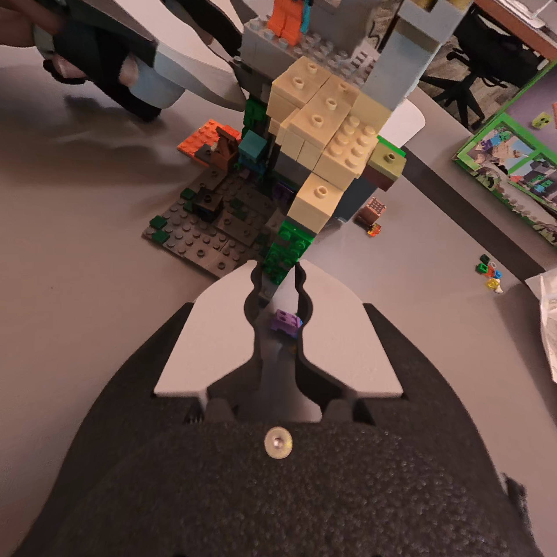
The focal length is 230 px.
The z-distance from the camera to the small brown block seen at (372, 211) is 20.4 cm.
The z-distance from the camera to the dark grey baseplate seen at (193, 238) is 16.4 cm.
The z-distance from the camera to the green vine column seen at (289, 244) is 11.6 cm.
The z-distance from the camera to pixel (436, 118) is 33.3 cm.
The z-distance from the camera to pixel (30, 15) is 10.9 cm.
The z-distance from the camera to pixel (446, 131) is 32.7 cm.
